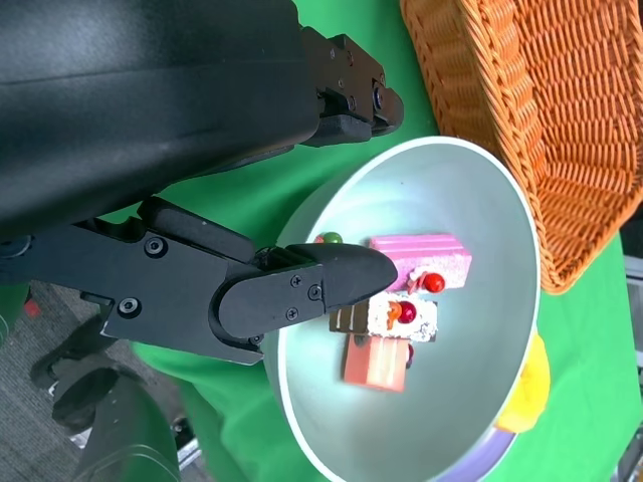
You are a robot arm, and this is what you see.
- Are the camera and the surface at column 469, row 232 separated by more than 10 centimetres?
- Yes
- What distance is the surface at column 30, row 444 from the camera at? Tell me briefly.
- Roughly 79.1 centimetres from the viewpoint.
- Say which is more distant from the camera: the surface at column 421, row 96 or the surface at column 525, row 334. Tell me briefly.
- The surface at column 421, row 96 is more distant.
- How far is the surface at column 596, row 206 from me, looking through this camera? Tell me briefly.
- About 37.3 centimetres from the camera.
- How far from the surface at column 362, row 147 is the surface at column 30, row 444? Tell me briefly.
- Around 93.7 centimetres, point to point.
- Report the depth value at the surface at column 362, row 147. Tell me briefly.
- Roughly 29.2 centimetres.
